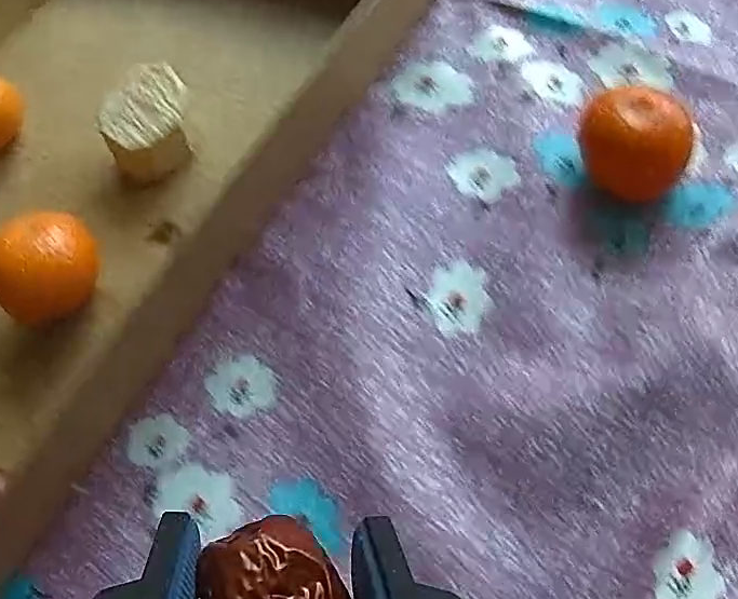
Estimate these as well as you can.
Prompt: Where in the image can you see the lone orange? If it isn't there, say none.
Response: (x=636, y=143)

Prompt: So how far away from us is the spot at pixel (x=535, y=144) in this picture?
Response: 8 inches.

